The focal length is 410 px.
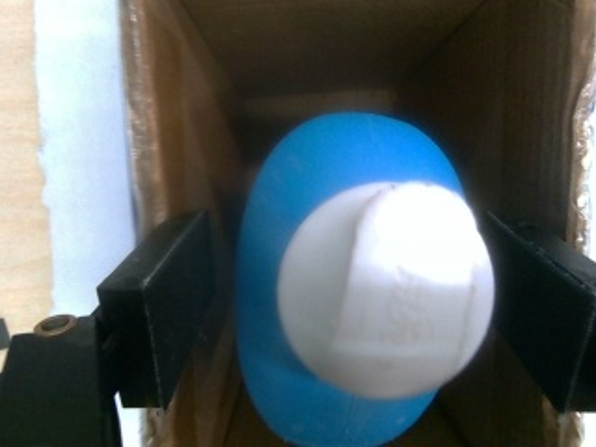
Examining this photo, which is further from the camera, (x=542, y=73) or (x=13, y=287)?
(x=13, y=287)

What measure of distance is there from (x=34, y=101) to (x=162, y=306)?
0.860ft

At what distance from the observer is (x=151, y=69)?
3.63 inches

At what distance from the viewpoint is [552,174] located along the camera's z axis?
3.80 inches

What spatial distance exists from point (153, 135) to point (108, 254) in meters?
0.192

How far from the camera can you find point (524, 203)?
0.092 m

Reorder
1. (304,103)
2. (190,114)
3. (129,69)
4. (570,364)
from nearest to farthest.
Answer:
(570,364) → (129,69) → (190,114) → (304,103)

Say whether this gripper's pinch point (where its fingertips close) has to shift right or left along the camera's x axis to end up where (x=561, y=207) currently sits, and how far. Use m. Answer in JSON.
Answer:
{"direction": "right", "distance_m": 0.043}

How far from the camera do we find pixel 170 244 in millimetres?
77

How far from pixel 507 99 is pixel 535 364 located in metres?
0.074

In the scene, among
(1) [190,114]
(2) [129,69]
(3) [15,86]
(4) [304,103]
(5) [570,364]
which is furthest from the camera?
(3) [15,86]

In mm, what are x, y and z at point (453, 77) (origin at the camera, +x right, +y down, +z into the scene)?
(59, -55, 152)

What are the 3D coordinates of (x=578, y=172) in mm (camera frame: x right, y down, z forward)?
(63, -12, 89)

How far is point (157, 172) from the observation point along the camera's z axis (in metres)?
0.096

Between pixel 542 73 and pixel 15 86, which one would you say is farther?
pixel 15 86

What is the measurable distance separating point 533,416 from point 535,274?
0.039 m

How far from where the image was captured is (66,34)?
25.2cm

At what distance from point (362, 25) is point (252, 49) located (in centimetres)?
4.4

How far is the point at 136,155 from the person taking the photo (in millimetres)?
94

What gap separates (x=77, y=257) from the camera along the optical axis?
10.31 inches

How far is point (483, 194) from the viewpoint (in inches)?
5.13

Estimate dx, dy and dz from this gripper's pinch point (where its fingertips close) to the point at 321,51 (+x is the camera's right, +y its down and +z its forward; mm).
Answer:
(-2, -77, 49)

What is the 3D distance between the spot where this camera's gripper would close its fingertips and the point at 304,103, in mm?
148

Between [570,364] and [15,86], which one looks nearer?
[570,364]

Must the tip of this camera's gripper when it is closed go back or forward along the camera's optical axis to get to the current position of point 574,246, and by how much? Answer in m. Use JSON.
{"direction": "back", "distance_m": 0.035}

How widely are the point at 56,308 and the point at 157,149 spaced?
0.225 m

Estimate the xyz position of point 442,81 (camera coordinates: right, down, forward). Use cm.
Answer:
(5.9, -5.8, 16.3)
